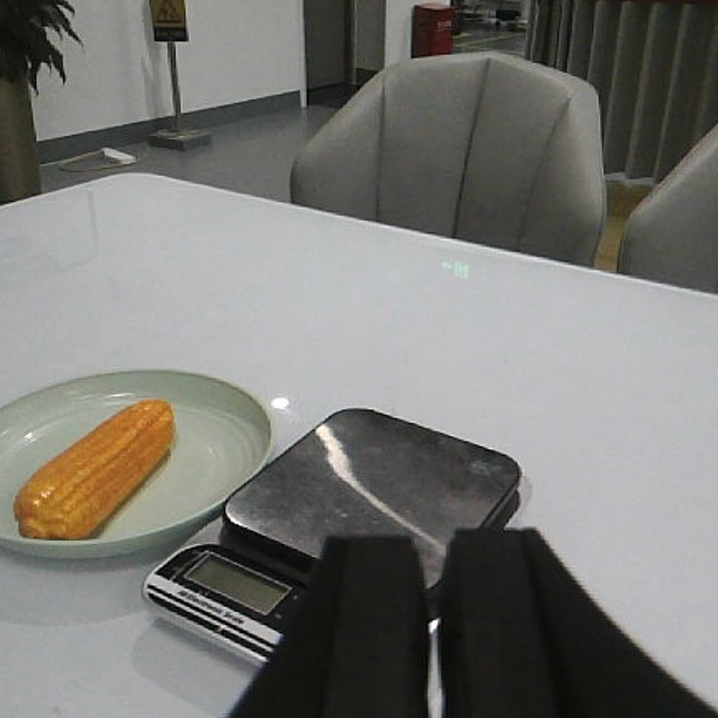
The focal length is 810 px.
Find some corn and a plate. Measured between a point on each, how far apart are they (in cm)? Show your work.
Corn: at (72, 496), depth ≈ 45.5 cm
Plate: at (223, 443), depth ≈ 56.2 cm
Gap in the image plane ≈ 6.1 cm
Depth gap = 56.2 - 45.5 = 10.7 cm
Total distance = sqrt(gap in the image plane^2 + depth gap^2) = sqrt(6.1^2 + 10.7^2) = 12.3 cm
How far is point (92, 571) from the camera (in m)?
0.460
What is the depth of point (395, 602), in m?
0.096
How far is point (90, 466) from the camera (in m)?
0.474
